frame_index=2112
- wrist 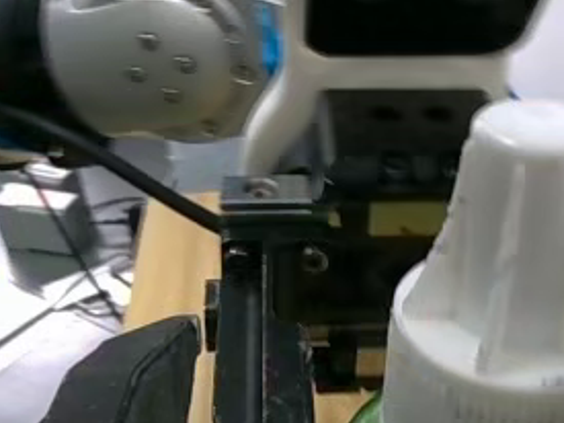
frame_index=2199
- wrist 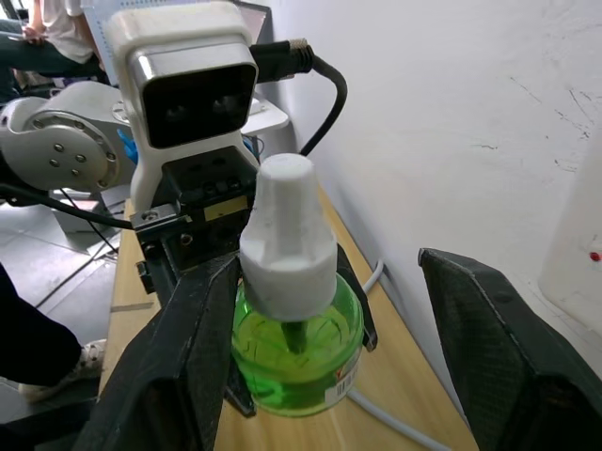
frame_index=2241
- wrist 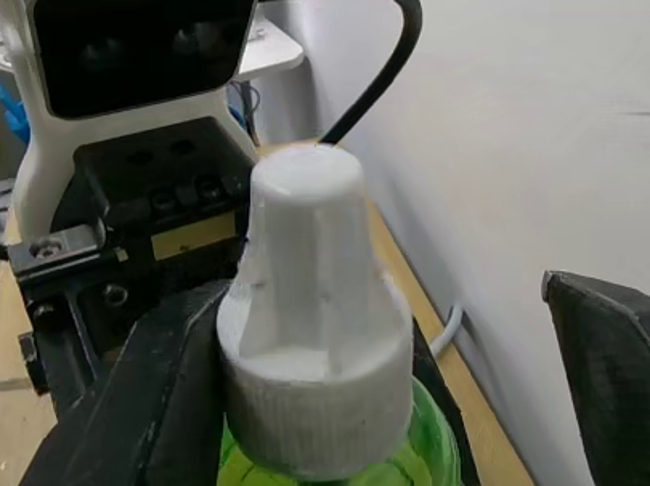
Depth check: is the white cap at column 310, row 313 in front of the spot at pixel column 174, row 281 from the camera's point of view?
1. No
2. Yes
2
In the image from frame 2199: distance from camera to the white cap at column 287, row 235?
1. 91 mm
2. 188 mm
1
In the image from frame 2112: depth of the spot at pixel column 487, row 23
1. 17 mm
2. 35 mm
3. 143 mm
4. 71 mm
3
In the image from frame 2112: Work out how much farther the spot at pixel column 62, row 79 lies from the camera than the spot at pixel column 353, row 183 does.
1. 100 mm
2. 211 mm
1
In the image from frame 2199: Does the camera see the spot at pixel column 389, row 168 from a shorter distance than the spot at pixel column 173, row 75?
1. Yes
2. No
2
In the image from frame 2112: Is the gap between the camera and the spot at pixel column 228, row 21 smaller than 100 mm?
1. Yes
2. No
2
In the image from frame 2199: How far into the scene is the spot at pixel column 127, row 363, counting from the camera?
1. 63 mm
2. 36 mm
1
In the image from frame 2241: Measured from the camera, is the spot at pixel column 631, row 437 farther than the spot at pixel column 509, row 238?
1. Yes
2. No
2
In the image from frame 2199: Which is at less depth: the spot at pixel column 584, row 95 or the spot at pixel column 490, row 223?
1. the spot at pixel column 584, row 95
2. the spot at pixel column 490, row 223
1
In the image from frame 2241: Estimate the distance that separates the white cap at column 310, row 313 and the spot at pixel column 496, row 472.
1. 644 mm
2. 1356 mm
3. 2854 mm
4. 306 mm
4
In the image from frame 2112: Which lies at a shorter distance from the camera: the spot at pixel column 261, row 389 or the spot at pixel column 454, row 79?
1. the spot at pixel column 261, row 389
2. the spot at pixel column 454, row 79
1
